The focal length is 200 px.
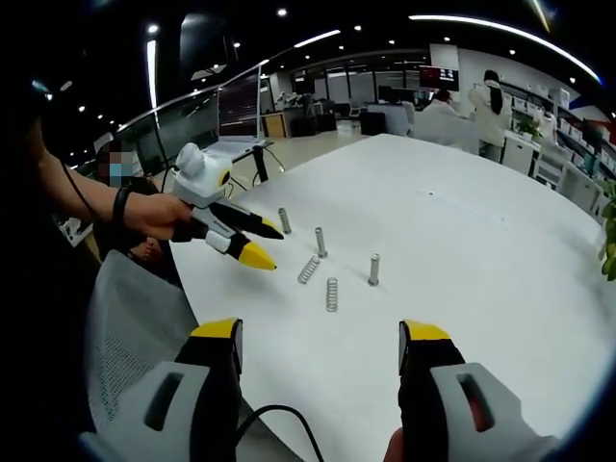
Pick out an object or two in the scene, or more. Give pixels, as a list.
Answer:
- mesh chair (135, 317)

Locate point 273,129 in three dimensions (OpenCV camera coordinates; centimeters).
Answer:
(-109.0, -274.7, 470.3)

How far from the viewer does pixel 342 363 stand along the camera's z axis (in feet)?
0.694

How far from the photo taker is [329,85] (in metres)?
4.563

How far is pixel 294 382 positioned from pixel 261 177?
2.492 feet

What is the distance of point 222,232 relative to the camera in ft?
0.785

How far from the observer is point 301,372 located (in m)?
0.207

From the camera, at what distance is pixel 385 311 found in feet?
0.848

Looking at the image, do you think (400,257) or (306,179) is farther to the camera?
(306,179)

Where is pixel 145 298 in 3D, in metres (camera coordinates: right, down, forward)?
(-0.283, 0.106, 0.238)

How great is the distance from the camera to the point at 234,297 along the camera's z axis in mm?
311

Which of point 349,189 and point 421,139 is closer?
point 349,189

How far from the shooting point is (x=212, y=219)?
0.243m

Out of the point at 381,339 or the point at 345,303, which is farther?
the point at 345,303

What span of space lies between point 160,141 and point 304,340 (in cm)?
637.4

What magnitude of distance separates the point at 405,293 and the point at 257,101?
1.904 feet

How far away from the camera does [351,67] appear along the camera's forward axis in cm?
413.2

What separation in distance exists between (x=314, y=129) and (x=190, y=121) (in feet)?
11.697
